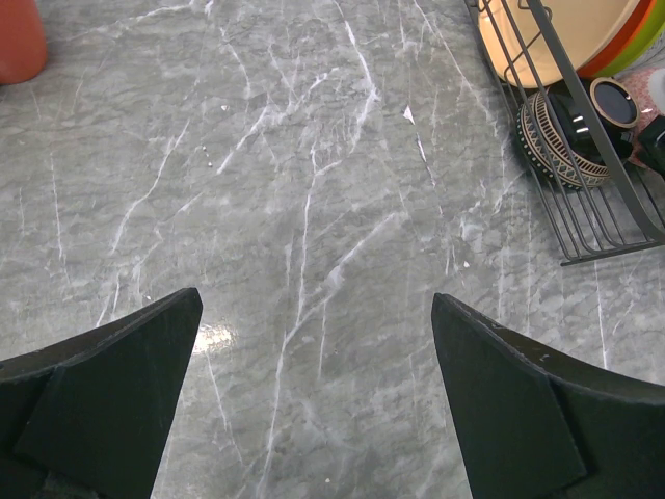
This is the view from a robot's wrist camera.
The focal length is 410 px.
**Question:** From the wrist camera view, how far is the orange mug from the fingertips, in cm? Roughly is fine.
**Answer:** 32 cm

